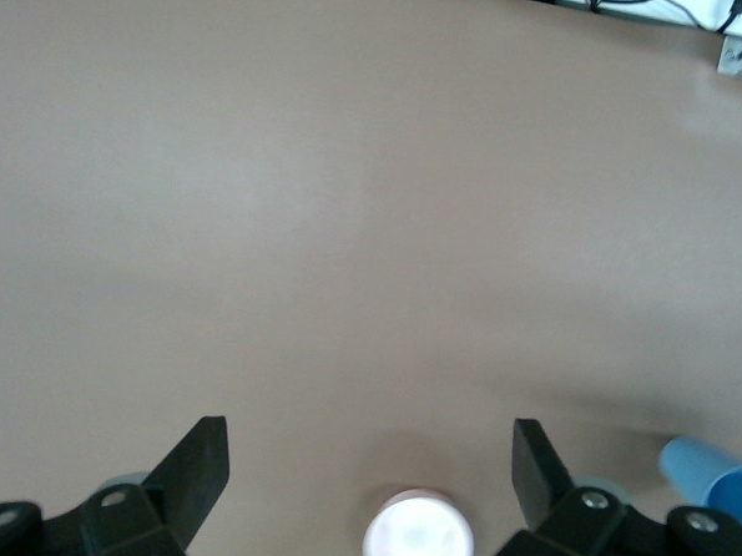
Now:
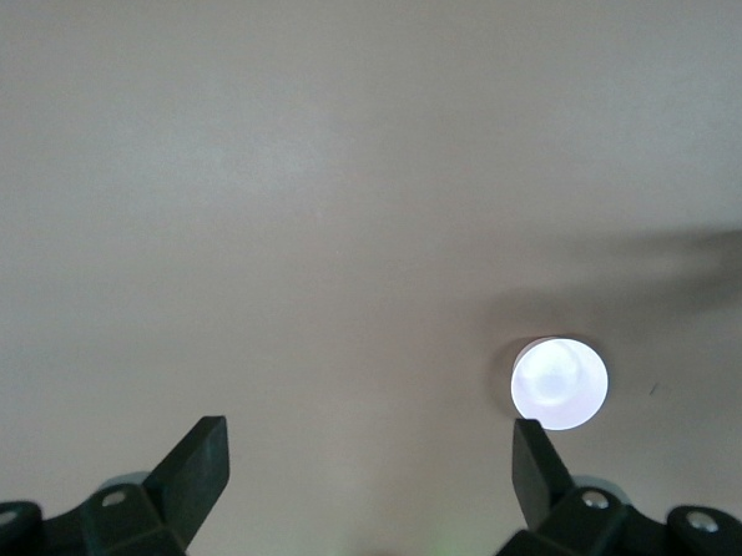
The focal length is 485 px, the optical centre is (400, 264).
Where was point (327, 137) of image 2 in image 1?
[255, 228]
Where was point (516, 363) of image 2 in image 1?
[385, 507]
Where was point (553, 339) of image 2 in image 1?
[428, 494]
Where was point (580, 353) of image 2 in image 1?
[451, 516]
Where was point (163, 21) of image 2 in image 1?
[126, 73]
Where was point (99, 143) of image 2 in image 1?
[23, 169]
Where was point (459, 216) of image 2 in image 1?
[365, 342]
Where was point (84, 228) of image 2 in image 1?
out of view
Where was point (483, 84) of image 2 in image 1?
[422, 220]
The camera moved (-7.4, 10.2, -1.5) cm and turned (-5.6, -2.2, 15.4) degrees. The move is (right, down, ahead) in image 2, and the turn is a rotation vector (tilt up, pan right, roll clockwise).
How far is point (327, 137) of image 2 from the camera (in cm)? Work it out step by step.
Same point in image 1: (255, 228)
Lens distortion: small
Corrected for the turn = (255, 228) rotated by (5.6, 2.2, -15.4) degrees = (263, 219)
Disparity in y = 219 − 137 = 82 px
Pixels from centre = 219 − 264 = -45 px
Depth = (focal length × move down − pixels from centre × move ahead) ÷ disparity = (485 × 10.2 − (-45) × (-1.5)) ÷ 82 = (4947 − 67.5) ÷ 82 = 4879.5 ÷ 82 = 59.5 cm
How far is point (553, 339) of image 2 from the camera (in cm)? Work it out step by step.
Same point in image 1: (428, 494)
Lens distortion: small
Corrected for the turn = (428, 494) rotated by (5.6, 2.2, -15.4) degrees = (497, 423)
Disparity in y = 423 − 339 = 84 px
Pixels from centre = 423 − 264 = 159 px
Depth = (focal length × move down − pixels from centre × move ahead) ÷ disparity = (485 × 10.2 − 159 × (-1.5)) ÷ 84 = (4947 − (-238.5)) ÷ 84 = 5185.5 ÷ 84 = 61.7 cm
